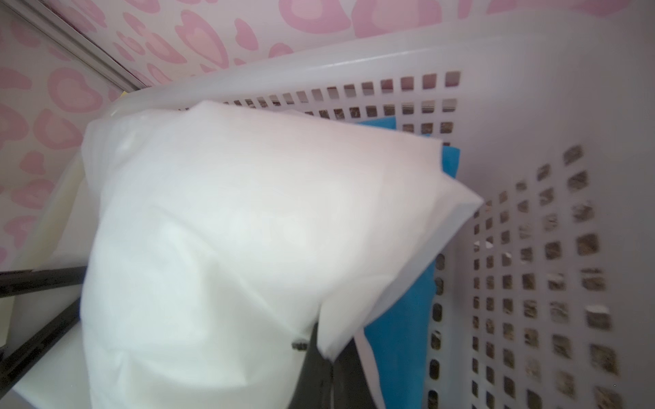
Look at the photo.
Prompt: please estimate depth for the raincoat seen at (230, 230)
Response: ~8.0 centimeters

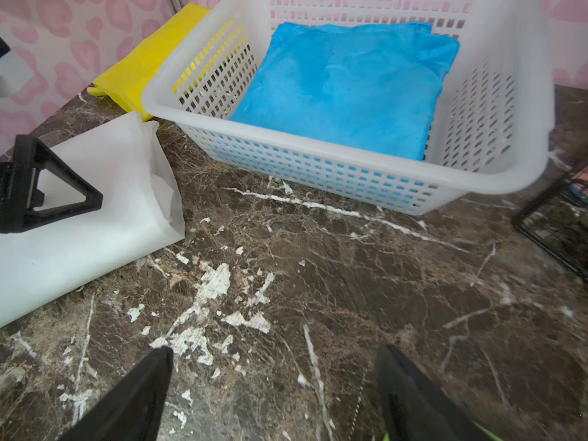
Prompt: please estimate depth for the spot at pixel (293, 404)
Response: ~20.9 centimeters

